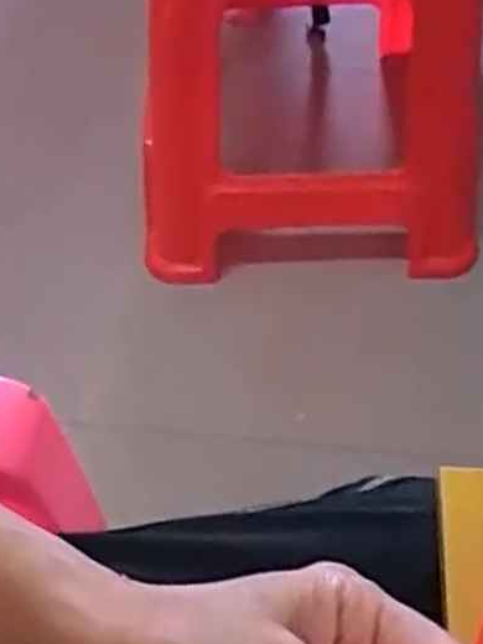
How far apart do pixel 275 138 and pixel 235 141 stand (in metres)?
0.082

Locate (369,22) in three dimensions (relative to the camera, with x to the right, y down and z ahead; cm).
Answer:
(16.5, -38.5, 117.9)

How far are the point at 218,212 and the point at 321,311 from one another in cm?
19.2

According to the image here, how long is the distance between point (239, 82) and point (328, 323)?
20.75 inches

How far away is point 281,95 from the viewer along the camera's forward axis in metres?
1.407

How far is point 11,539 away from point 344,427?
27.88 inches

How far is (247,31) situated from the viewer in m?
1.360

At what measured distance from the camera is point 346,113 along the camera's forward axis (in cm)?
134.2

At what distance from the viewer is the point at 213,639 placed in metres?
0.273

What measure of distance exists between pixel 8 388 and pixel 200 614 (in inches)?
8.46

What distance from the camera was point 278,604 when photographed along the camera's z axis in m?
0.287

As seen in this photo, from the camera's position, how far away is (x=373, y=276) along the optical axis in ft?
3.536

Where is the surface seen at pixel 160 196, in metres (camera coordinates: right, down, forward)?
(-0.091, -0.141, 1.028)

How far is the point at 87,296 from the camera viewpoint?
6.806 ft

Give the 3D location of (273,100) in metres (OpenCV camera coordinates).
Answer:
(0.049, -0.343, 1.424)

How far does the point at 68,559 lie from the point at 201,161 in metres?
0.678

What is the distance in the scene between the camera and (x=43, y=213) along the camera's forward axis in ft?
6.940

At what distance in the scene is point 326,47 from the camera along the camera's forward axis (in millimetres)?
1283
